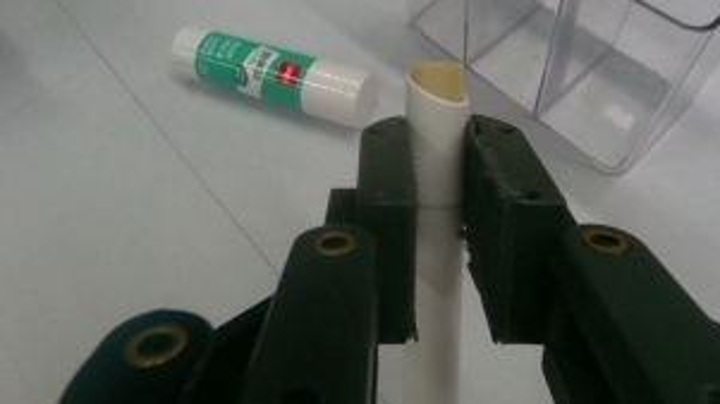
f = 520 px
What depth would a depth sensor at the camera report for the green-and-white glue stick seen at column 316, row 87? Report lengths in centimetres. 21.9 cm
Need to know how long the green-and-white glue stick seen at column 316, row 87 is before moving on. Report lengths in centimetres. 9.9 cm
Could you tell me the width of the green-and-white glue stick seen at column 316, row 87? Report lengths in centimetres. 2.3 cm
